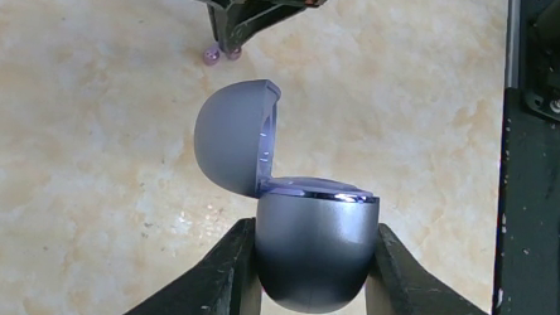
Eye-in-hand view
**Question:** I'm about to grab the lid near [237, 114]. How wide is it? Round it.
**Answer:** Approximately 2 centimeters.

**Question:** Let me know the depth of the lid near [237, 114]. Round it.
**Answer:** Approximately 12 centimeters.

